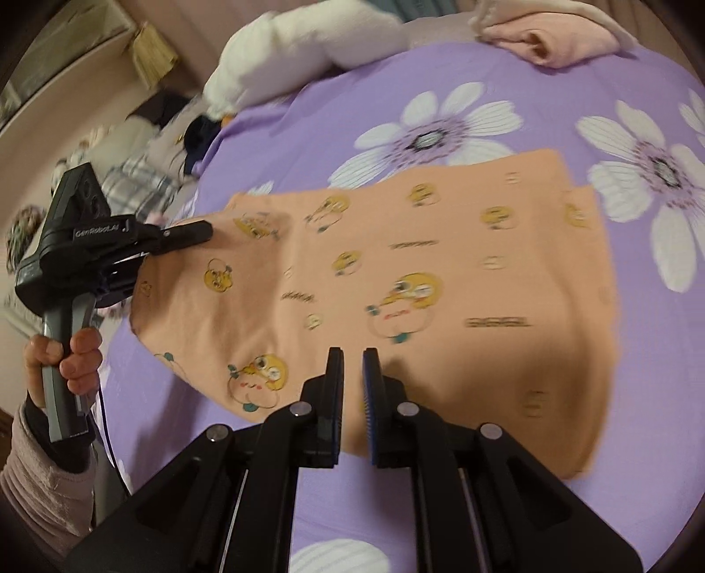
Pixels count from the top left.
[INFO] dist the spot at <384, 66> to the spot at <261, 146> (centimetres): 29.2
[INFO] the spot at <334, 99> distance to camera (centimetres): 40.4
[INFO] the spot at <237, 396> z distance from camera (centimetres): 17.0
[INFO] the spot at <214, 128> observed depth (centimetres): 57.4
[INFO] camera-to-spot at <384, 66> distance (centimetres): 35.0
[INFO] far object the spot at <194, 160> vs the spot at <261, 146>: spot at <194, 160>
